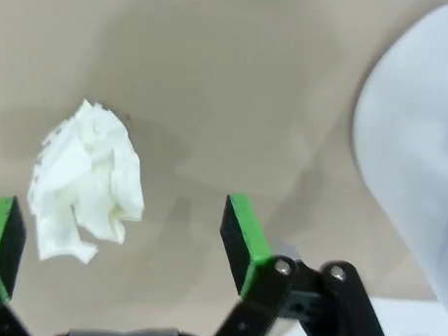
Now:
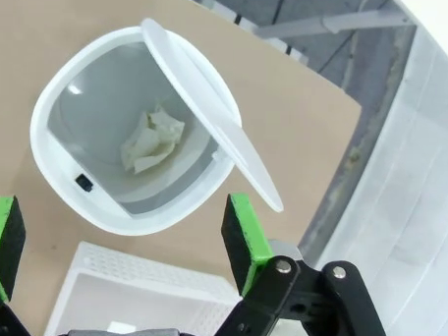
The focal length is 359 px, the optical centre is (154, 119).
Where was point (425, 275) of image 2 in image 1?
out of view
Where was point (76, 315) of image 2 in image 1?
out of view
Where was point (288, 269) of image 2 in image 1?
on the gripper
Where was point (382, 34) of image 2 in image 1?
out of view
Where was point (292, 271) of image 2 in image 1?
on the gripper
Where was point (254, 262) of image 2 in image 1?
on the gripper
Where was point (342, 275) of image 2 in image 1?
on the gripper
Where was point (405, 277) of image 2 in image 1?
out of view
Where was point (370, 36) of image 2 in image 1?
out of view
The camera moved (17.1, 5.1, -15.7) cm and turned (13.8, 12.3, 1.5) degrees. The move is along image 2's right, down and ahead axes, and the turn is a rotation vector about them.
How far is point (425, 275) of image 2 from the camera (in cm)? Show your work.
Same point in image 1: out of view, so can't triangulate
Estimated depth ≈ 91.9 cm
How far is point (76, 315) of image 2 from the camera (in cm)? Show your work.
Same point in image 1: out of view, so can't triangulate
Estimated depth ≈ 39.3 cm
